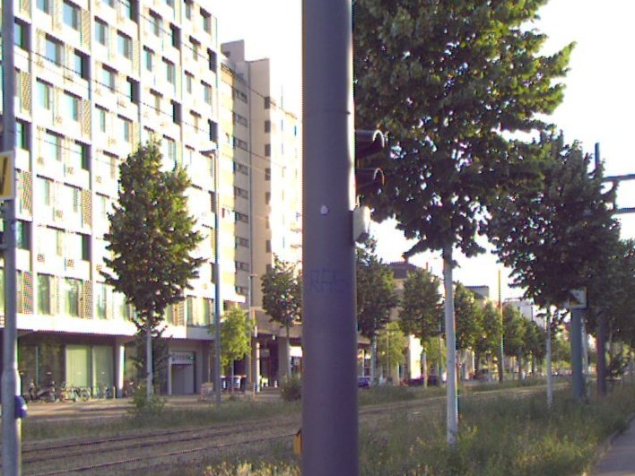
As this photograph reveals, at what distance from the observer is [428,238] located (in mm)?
11909

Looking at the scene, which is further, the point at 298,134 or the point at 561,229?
the point at 561,229

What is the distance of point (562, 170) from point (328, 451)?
15.7 m

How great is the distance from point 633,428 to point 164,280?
12962mm

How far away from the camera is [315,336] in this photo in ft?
19.7

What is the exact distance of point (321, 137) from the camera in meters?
6.09

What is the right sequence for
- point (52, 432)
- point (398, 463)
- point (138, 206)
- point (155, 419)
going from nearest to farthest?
point (398, 463) < point (52, 432) < point (155, 419) < point (138, 206)

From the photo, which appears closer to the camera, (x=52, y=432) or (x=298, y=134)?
(x=298, y=134)

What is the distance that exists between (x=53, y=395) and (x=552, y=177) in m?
38.1

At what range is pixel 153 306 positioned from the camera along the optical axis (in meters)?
25.4

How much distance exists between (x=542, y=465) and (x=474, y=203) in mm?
3727

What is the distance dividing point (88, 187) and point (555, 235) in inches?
1656

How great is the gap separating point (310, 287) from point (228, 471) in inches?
199

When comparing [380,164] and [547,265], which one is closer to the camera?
[380,164]

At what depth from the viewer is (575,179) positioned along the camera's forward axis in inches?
804

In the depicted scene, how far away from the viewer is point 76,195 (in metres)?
56.5

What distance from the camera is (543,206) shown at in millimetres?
20924

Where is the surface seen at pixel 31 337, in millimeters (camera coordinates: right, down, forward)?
(-21605, 7184, 65791)

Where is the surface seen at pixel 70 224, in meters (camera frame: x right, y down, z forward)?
(-15.50, -0.77, 55.39)

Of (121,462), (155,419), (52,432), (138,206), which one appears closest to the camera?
(121,462)

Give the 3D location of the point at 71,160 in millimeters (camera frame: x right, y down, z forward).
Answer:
(-15541, -4612, 56284)

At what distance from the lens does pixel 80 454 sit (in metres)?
14.3

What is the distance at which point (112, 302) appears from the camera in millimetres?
59054
